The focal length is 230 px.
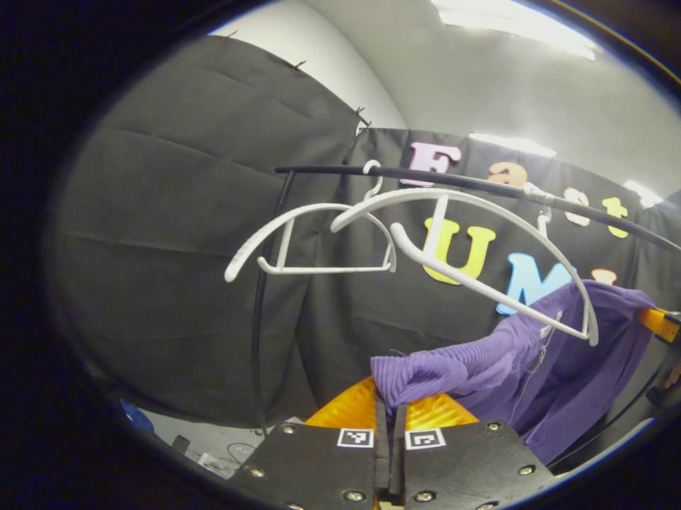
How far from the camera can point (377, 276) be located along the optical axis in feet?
3.259

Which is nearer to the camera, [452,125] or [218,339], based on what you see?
[218,339]

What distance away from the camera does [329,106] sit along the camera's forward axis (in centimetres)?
108.6

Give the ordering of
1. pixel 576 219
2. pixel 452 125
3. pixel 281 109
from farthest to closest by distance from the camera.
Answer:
1. pixel 452 125
2. pixel 281 109
3. pixel 576 219

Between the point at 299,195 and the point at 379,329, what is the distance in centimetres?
80.0

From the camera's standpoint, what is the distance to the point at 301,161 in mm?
1045

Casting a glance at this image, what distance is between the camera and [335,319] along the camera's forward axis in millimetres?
1043

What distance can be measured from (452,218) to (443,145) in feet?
1.707

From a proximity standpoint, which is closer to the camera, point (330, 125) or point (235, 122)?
point (235, 122)

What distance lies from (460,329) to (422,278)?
0.301 m

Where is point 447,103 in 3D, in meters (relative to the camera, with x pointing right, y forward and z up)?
(1.124, 1.858, 2.071)

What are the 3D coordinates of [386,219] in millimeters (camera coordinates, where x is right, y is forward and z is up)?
(219, 1058, 197)

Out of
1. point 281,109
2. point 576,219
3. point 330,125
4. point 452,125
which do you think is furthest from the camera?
point 452,125

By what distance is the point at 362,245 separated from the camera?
1.057m

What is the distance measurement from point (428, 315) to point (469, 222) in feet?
1.709

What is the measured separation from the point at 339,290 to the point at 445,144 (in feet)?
3.505

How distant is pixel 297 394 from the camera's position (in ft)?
3.561

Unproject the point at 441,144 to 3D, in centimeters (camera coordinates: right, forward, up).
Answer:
(53.3, 103.9, 72.3)

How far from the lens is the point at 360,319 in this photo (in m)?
0.989

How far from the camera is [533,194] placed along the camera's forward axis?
208mm

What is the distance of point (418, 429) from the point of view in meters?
0.062

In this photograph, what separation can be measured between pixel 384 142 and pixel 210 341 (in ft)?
4.855

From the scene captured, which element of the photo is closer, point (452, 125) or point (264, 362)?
point (264, 362)
